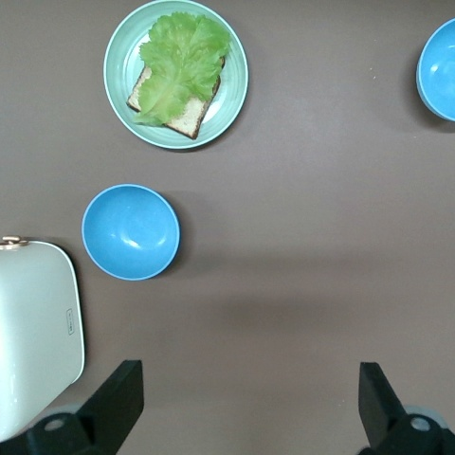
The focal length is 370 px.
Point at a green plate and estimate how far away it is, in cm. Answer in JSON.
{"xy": [124, 65], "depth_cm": 51.3}
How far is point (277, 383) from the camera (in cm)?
59.1
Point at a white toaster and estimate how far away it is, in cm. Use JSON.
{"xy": [27, 355], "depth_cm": 44.5}
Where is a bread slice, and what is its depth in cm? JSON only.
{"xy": [188, 123], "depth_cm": 51.5}
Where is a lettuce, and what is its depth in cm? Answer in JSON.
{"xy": [185, 46], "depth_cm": 49.8}
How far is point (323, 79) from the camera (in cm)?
52.5
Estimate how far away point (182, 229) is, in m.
0.556
